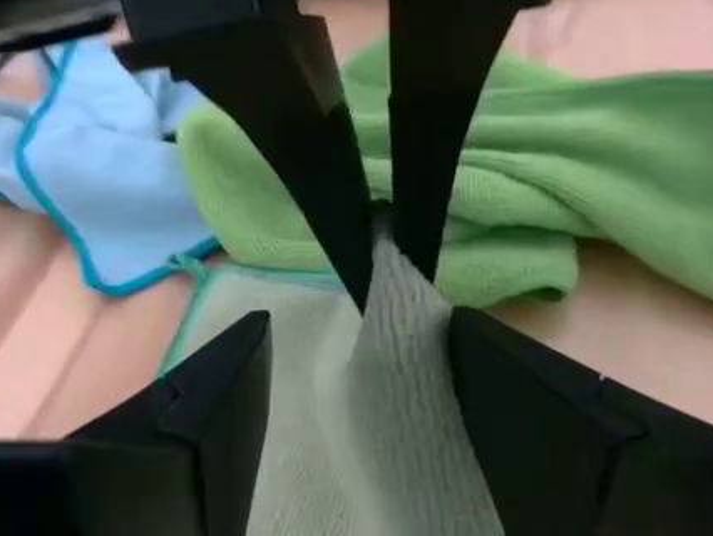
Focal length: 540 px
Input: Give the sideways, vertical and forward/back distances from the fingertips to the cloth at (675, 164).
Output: right by 0.125 m, up by 0.011 m, forward by 0.099 m
